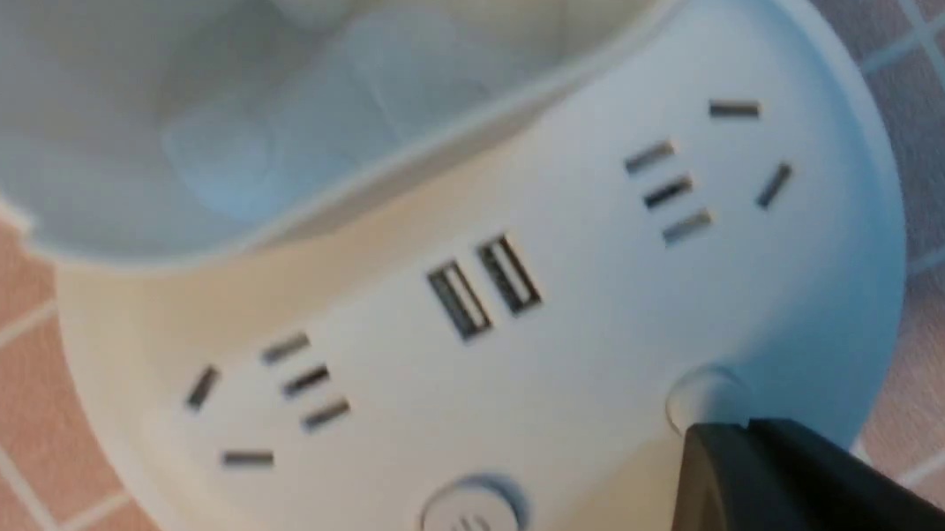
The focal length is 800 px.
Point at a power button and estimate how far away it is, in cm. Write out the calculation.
Location: (472, 528)
Endpoints: (422, 527), (520, 527)
Size in pixels = 520 - 422 = 98 px
Physical size ~ 1.5 cm
Depth = focal length * physical size / size in pixels = 800 * 1.5 / 98 = 12.2 cm
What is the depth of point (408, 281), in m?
0.115
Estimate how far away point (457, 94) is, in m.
0.125
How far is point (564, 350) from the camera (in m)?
0.118
